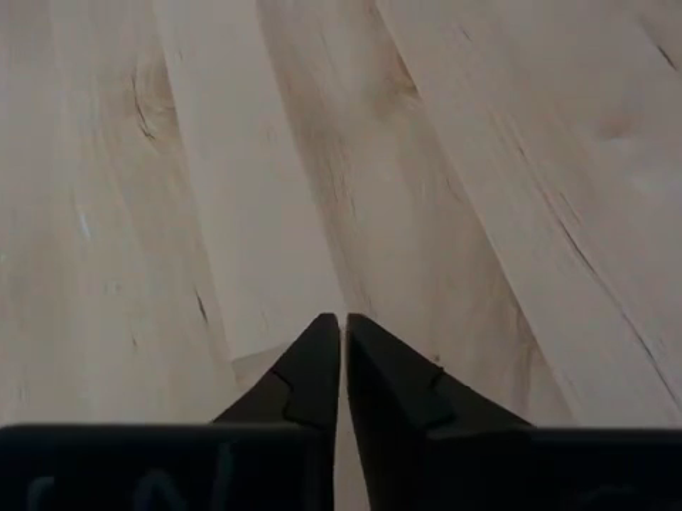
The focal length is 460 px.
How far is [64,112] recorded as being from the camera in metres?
0.175

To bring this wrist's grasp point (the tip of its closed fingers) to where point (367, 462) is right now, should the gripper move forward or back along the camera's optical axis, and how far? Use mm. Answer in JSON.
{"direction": "back", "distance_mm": 25}

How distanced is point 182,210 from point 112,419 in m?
0.072

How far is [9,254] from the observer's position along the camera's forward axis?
0.503 feet

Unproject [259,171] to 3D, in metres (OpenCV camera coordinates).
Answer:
(-0.030, -0.031, 0.165)

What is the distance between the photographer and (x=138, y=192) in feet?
0.532

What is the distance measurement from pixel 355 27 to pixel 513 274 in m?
0.117

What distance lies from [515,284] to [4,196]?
0.602 ft

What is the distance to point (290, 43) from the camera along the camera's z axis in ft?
0.612

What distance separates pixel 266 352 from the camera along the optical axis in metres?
0.142

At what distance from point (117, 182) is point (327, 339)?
11.8cm

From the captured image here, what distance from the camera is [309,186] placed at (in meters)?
0.162

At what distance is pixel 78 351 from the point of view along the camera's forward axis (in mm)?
141

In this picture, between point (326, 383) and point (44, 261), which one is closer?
point (326, 383)

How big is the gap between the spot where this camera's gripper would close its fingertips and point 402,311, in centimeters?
4.0

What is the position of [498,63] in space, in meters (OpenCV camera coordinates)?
(0.060, -0.074, 0.182)

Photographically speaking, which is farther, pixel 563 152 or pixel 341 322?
pixel 563 152

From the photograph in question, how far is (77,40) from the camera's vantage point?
189 mm

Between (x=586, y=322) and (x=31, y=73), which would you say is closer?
(x=586, y=322)

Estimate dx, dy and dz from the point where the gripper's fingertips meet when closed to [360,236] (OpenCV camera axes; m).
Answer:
(0.004, -0.027, 0.046)

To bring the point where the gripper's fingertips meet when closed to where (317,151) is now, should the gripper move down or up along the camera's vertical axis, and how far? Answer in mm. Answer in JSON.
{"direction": "up", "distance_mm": 58}

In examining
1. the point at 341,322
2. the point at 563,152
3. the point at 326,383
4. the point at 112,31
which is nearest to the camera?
the point at 326,383

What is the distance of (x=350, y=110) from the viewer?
174mm

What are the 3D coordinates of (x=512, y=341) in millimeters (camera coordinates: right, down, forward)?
(52, 26, 143)

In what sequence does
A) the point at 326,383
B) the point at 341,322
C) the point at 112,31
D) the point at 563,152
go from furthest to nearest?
the point at 112,31, the point at 563,152, the point at 341,322, the point at 326,383

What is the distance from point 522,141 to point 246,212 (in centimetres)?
10.1

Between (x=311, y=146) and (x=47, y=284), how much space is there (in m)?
0.104
